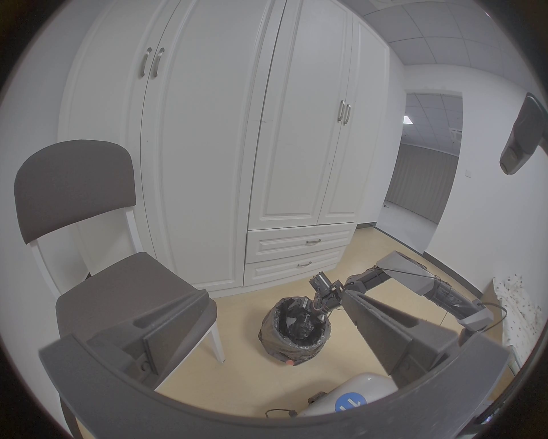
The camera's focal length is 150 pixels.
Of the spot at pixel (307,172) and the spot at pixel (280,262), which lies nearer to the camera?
The spot at pixel (307,172).
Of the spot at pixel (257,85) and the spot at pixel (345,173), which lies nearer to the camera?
The spot at pixel (257,85).
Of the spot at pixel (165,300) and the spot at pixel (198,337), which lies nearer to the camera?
The spot at pixel (198,337).
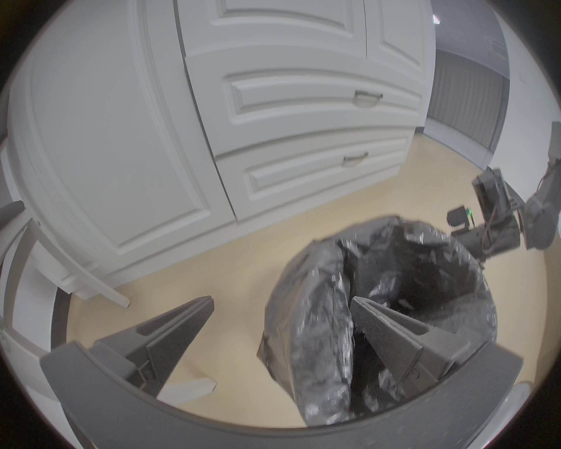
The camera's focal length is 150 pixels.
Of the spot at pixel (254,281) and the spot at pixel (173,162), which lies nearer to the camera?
The spot at pixel (173,162).
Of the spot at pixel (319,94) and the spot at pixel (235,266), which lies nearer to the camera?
The spot at pixel (319,94).
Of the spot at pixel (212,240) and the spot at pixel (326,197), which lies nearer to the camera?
The spot at pixel (212,240).
